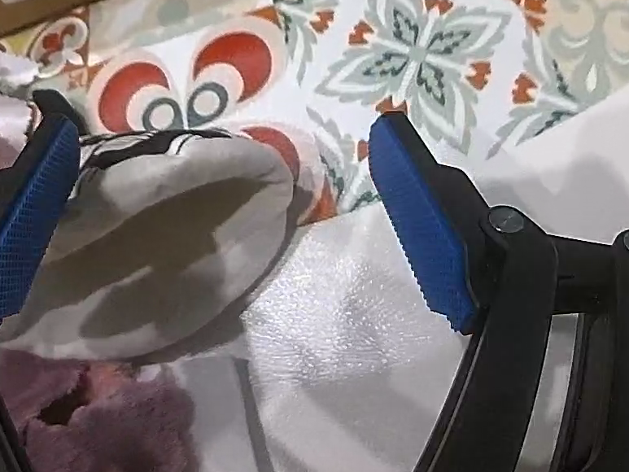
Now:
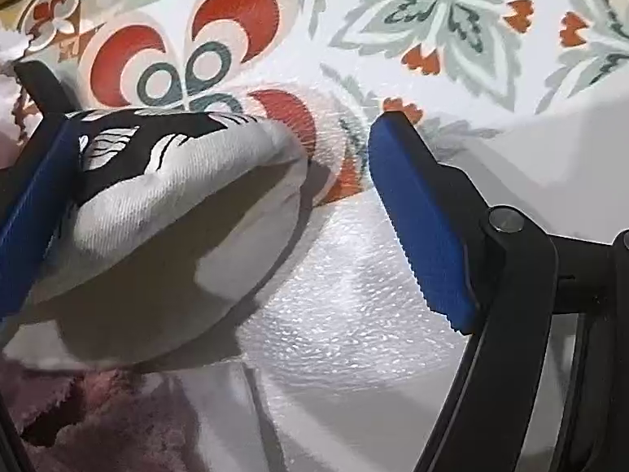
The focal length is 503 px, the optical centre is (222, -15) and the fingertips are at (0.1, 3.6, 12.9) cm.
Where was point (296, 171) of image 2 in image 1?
[284, 191]
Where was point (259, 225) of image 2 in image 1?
[253, 236]
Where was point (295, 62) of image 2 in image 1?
[284, 104]
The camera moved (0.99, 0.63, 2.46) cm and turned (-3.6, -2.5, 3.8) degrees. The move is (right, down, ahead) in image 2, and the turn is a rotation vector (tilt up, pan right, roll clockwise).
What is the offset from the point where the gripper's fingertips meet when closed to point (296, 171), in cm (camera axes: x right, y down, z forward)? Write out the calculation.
Same point in image 1: (284, 191)
Lens distortion: too large to triangulate
Depth by eye ≈ 11.6 cm
Right of the camera ≈ 1.8 cm
Down from the camera ≈ 4.5 cm
From the fingertips = (right, down, depth) - fingertips = (1.8, 4.5, 11.6) - (0.1, 3.6, 12.9) = (1.7, 0.9, -1.3) cm
Between the fingers? yes
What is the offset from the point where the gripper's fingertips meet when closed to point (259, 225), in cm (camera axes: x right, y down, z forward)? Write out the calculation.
Same point in image 1: (253, 236)
Lens distortion: too large to triangulate
Depth by eye ≈ 11.1 cm
Right of the camera ≈ 0.9 cm
Down from the camera ≈ 5.8 cm
From the fingertips = (right, down, depth) - fingertips = (0.9, 5.8, 11.1) - (0.1, 3.6, 12.9) = (0.8, 2.2, -1.8) cm
Between the fingers? maybe
